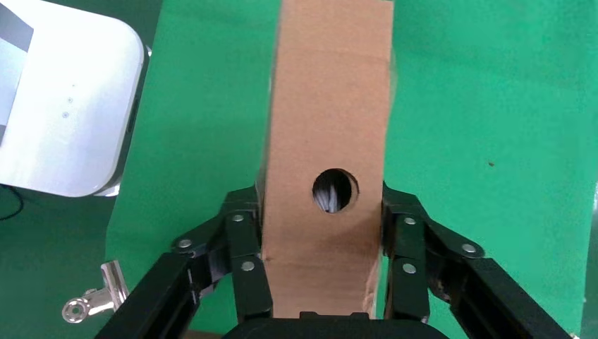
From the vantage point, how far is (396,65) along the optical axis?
0.431 metres

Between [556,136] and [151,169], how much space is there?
555 mm

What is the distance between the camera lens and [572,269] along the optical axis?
40.9 cm

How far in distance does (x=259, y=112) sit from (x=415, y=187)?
0.234 meters

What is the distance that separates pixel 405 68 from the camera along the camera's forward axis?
430mm

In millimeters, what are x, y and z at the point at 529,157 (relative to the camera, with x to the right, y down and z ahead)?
(317, -21, 422)

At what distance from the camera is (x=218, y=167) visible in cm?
40.7

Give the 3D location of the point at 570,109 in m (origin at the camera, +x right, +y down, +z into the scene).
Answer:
(0.379, -0.089, 0.428)

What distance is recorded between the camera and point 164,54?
42.0 centimetres

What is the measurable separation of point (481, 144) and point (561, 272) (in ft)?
0.653

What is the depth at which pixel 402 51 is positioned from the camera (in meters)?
0.432

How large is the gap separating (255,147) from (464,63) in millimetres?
316

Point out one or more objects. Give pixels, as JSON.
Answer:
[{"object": "cardboard box", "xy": [328, 141]}]

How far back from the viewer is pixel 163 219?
0.397 metres

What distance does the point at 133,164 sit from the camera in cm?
40.4
